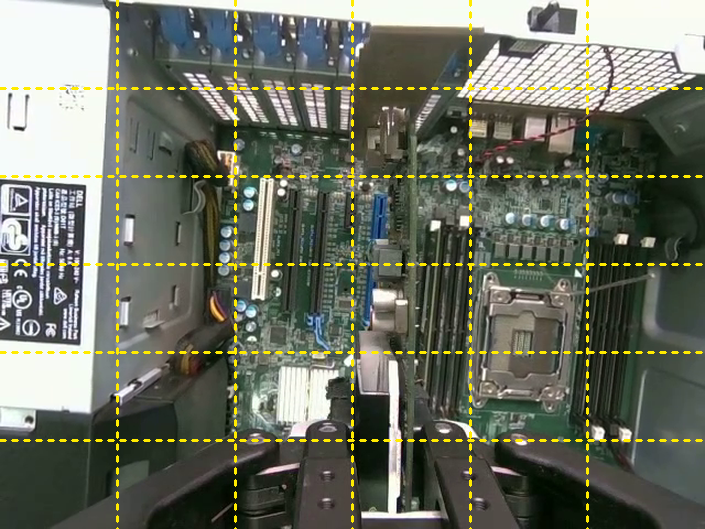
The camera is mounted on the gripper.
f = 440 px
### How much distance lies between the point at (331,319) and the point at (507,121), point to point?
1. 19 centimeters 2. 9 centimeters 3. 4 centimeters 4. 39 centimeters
1

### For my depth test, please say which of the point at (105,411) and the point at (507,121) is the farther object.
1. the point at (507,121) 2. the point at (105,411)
1

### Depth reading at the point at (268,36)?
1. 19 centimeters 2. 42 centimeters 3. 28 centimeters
1

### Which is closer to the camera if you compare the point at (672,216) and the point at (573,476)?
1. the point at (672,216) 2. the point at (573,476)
2

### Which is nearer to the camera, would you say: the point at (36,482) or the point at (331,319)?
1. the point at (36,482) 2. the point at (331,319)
1

